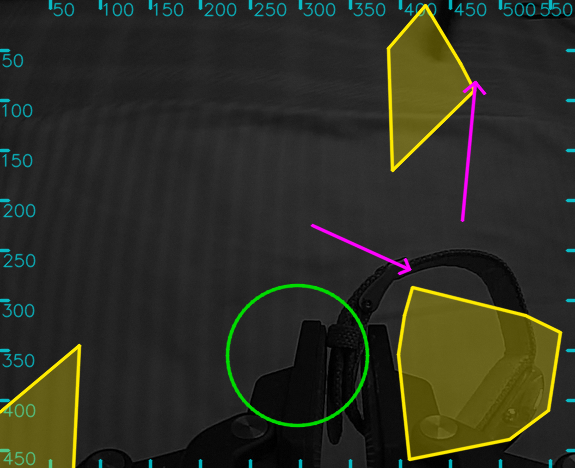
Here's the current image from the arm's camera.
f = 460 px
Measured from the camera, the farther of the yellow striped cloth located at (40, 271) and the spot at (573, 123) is the spot at (573, 123).
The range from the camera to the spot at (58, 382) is 152 millimetres.
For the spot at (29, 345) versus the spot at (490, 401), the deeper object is the spot at (29, 345).
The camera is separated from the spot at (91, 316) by 164 millimetres.
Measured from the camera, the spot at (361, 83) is 230 millimetres away.
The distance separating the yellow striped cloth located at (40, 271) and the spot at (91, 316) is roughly 29 millimetres.
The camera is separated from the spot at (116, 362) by 159 millimetres.
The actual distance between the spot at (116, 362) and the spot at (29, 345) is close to 37 millimetres.
